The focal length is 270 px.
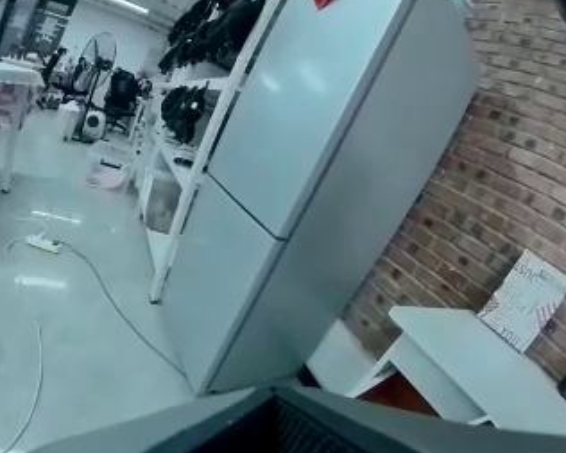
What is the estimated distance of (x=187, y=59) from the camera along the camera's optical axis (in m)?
1.58

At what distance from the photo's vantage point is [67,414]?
524mm

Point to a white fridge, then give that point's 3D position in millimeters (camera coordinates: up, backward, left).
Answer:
(314,144), at (189, -611, -72)

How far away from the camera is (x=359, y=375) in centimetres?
99.0

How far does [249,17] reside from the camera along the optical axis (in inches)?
34.61

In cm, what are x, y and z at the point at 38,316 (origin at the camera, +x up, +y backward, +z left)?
(-31.4, -74.4, 90.6)

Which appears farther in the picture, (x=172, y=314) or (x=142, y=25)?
(x=142, y=25)

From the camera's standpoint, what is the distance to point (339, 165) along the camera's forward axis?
648 mm

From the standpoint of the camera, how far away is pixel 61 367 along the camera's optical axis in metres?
0.64

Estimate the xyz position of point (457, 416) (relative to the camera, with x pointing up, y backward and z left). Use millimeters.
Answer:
(-277, -311, -269)

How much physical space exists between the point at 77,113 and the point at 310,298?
353.5 cm

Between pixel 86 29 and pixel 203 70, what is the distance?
462.5 centimetres

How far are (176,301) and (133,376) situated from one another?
0.34 meters

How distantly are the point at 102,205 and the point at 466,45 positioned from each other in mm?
2188

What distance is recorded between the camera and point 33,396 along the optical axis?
50.3cm

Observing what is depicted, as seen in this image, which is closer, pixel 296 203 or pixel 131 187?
pixel 296 203

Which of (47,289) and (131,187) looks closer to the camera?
(47,289)

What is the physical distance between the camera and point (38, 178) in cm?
159.9
